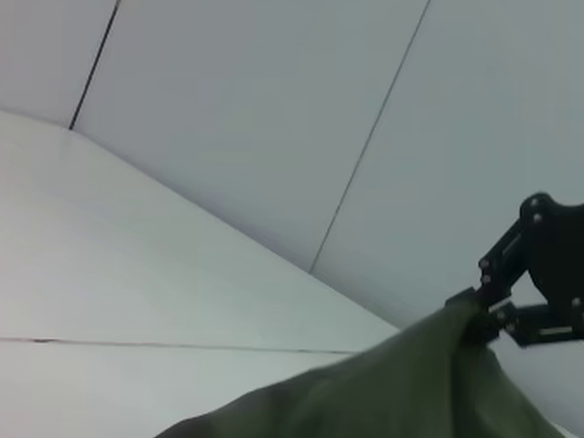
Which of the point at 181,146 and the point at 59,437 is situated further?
the point at 181,146

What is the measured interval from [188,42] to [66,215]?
15.24 inches

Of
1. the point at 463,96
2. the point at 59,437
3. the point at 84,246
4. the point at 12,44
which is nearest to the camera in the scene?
the point at 59,437

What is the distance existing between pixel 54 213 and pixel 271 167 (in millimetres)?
316

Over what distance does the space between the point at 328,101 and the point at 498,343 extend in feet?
1.051

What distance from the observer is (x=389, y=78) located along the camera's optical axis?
3.567 ft

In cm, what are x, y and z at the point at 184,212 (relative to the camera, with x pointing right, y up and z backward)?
(-11.5, 0.7, -114.3)

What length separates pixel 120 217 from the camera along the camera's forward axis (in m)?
0.992

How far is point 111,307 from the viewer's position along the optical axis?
28.36 inches

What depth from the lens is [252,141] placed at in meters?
1.180

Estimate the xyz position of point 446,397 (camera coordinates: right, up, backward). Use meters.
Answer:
(0.069, -0.080, -0.464)

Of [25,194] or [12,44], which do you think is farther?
[12,44]

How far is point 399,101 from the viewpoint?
3.534ft

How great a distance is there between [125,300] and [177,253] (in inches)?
7.93

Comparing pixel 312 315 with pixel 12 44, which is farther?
pixel 12 44

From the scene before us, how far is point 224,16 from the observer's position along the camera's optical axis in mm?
1213

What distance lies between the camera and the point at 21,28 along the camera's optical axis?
122.3cm

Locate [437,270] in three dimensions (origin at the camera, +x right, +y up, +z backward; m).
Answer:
(0.144, -0.051, -1.037)

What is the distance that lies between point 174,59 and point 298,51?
0.174 metres

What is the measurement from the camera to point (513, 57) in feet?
3.311

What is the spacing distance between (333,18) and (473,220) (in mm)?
275

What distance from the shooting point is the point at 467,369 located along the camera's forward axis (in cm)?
48.3

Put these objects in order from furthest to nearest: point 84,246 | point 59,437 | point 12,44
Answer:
point 12,44, point 84,246, point 59,437
